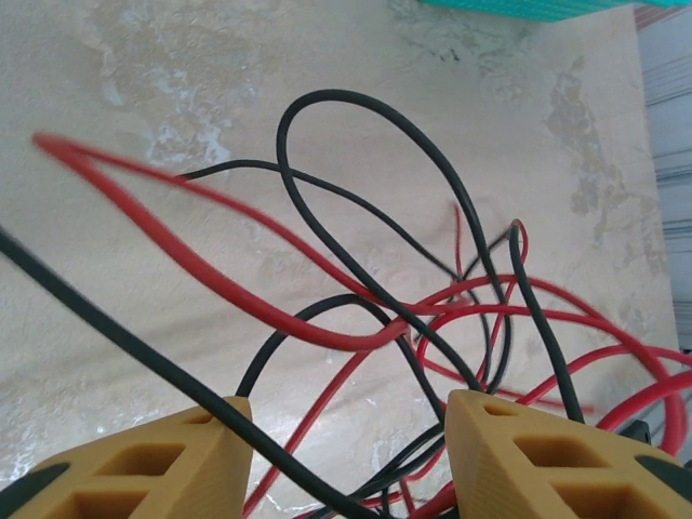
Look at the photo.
(1) camera to the point at (283,98) longer than camera to the point at (579,473)?
Solution: Yes.
(2) Estimate the camera's range to the point at (267,77).
Solution: Approximately 24.0 cm.
(3) Tell me: the point at (411,296) or the point at (526,373), which is nearer the camera?
Solution: The point at (411,296).
(4) how far away is the point at (267,242) from the camera in this shot
Solution: Approximately 23.4 cm.
(5) What's the camera depth reading for the point at (654,188)?
Solution: Approximately 53.5 cm.
